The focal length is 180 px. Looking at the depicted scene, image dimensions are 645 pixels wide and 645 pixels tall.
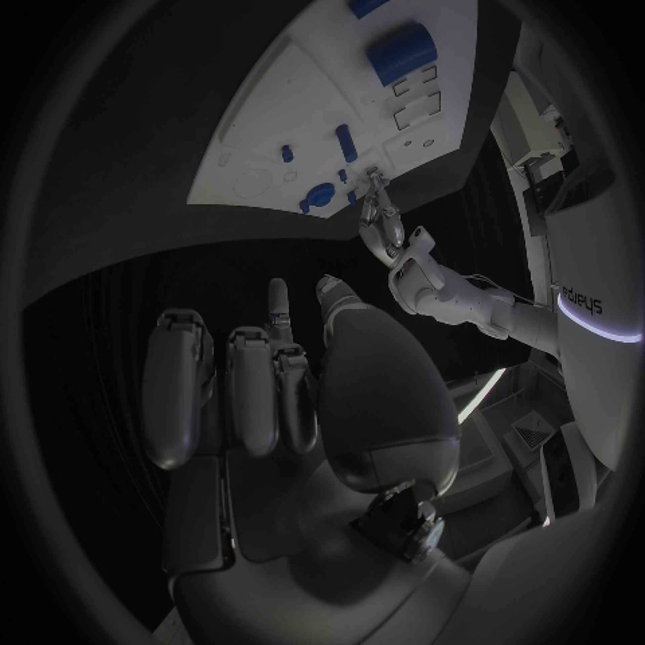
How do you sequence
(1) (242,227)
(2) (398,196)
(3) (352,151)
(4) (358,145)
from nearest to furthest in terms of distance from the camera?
(3) (352,151), (4) (358,145), (1) (242,227), (2) (398,196)

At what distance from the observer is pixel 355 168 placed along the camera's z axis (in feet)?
0.902

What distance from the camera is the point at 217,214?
27.3 cm

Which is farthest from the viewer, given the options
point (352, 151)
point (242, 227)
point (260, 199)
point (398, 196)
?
point (398, 196)

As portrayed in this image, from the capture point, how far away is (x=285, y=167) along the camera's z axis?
226mm

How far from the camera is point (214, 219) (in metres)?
0.283

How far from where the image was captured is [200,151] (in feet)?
0.477

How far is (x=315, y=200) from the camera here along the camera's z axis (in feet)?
1.072

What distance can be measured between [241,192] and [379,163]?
0.807 ft

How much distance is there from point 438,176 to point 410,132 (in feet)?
0.954

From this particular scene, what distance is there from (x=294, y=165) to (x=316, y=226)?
300mm

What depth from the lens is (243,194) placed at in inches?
9.87

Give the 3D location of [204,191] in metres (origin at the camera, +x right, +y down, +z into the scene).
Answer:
(-0.159, -0.147, 0.204)

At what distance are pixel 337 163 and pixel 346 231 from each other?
0.442 m

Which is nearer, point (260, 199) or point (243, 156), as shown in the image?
point (243, 156)

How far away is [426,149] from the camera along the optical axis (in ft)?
0.795

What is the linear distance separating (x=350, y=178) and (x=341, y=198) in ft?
0.263

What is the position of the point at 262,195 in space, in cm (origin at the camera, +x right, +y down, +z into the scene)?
(-9.4, -17.3, 27.6)

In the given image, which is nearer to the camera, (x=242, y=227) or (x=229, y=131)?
(x=229, y=131)

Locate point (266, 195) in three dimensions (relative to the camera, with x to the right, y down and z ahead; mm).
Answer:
(-88, -174, 280)

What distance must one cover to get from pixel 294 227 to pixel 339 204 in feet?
0.439

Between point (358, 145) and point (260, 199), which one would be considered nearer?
point (358, 145)

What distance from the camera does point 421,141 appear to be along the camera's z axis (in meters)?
0.218
